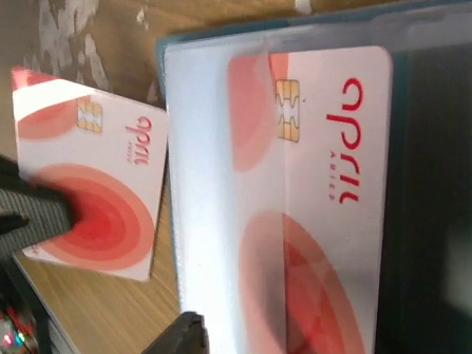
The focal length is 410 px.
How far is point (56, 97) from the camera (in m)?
0.138
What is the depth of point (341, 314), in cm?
7.9
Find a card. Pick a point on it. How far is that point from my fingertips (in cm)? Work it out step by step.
Where the fingertips would meet: pixel (276, 333), depth ~ 9.6 cm
Card: pixel (93, 144), depth ~ 14.7 cm
Forward = object depth - fingertip depth = 14.7 - 9.6 = 5.1 cm
Right of the fingertips ~ -6.5 cm
Down from the fingertips ~ -5.0 cm
Straight-line distance = sqrt(forward**2 + right**2 + down**2) = sqrt(5.1**2 + (-6.5)**2 + (-5.0)**2) = 9.7 cm
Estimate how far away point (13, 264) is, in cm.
39.7
